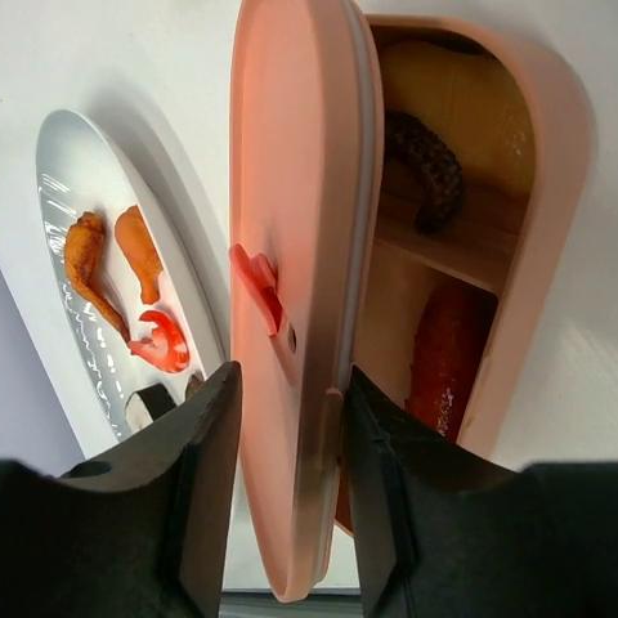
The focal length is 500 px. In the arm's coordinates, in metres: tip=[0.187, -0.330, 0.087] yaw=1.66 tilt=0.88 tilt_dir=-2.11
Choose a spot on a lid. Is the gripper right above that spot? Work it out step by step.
Lid: at (307, 103)
Spot straight below the gripper: (293, 378)
Gap right in the image ~ 0.011 m
Gap up in the image ~ 0.076 m
Image right, in the arm's axes = (cos(yaw), sin(yaw)) = (cos(1.66), sin(1.66)) = (-0.089, 0.996)
Image up, in the arm's axes = (-sin(yaw), cos(yaw)) = (-0.996, -0.089)
Move = gap right * image right + gap up * image up = 0.011 * (-0.089, 0.996) + 0.076 * (-0.996, -0.089) = (-0.077, 0.004) m
Target = tip + move = (0.187, -0.330) + (-0.077, 0.004) = (0.110, -0.326) m
Distance to move = sqrt((-0.077)**2 + 0.004**2) = 0.077 m
Lined up (within 0.02 m)? 0.077 >= 0.02, so no
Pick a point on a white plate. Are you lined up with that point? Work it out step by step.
White plate: at (84, 173)
Spot straight below the gripper: (293, 378)
Gap right in the image ~ -0.286 m
Gap up in the image ~ 0.029 m
Image right, in the arm's axes = (cos(yaw), sin(yaw)) = (cos(1.66), sin(1.66)) = (-0.089, 0.996)
Image up, in the arm's axes = (-sin(yaw), cos(yaw)) = (-0.996, -0.089)
Move = gap right * image right + gap up * image up = -0.286 * (-0.089, 0.996) + 0.029 * (-0.996, -0.089) = (-0.003, -0.287) m
Target = tip + move = (0.187, -0.330) + (-0.003, -0.287) = (0.184, -0.617) m
Distance to move = sqrt((-0.003)**2 + (-0.287)**2) = 0.287 m
Lined up (within 0.02 m)? 0.287 >= 0.02, so no
